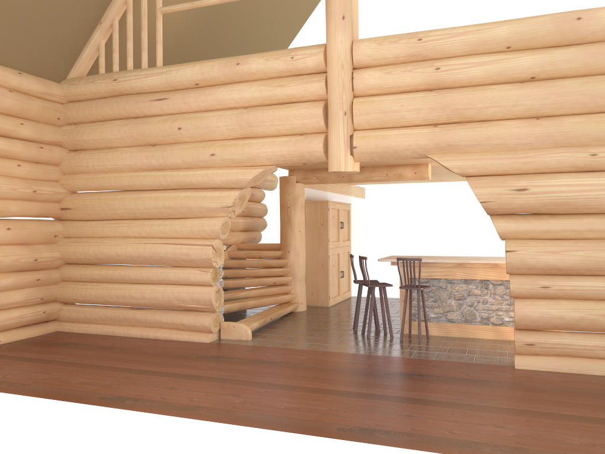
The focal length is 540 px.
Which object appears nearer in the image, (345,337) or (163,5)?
(345,337)

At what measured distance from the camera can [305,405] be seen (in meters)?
5.45

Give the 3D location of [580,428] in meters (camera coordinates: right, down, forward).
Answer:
(2.47, 1.79, 4.78)

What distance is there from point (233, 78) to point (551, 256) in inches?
208

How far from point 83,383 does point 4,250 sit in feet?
11.3

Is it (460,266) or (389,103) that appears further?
(460,266)

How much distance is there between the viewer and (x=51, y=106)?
9.35m

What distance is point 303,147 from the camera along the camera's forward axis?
7.91 meters

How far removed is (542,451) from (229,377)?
3548 millimetres

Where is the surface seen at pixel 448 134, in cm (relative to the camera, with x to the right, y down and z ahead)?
(194, -123, 717)

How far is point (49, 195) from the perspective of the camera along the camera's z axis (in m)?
9.33

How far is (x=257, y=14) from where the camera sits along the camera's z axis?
41.5ft

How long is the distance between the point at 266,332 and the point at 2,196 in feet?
15.7

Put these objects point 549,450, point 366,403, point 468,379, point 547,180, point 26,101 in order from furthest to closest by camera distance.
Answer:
point 26,101 > point 547,180 > point 468,379 > point 366,403 > point 549,450

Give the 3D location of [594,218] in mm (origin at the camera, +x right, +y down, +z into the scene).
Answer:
(3622, -105, 6655)

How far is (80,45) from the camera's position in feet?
31.0

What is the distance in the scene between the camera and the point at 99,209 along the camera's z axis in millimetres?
9347

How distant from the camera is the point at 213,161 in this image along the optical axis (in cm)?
850

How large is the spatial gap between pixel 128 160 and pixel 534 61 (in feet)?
20.8

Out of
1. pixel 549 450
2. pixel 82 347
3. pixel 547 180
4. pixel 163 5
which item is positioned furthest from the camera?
pixel 163 5

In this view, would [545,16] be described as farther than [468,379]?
Yes

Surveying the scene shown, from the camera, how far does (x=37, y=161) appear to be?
30.0ft

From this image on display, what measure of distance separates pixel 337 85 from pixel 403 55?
986 mm
